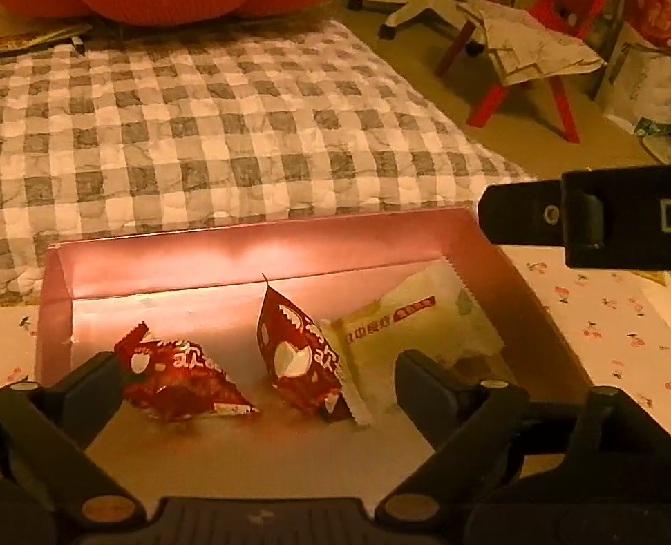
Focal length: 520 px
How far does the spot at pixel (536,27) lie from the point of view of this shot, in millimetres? approx. 1128 millimetres
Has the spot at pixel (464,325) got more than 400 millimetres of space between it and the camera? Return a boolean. false
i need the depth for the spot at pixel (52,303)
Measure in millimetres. approx. 230 millimetres
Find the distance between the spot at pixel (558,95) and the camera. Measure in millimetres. approx. 1183 millimetres
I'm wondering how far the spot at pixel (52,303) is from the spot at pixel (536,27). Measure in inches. approx. 50.5 inches
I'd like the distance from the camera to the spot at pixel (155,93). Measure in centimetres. approx. 31.0 centimetres
